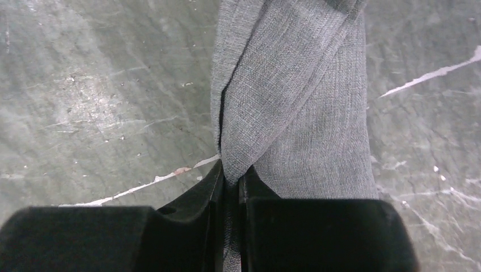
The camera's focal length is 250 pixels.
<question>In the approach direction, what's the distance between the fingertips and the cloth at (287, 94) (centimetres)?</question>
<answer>2.1 cm</answer>
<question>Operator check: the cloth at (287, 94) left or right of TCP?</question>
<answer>right</answer>
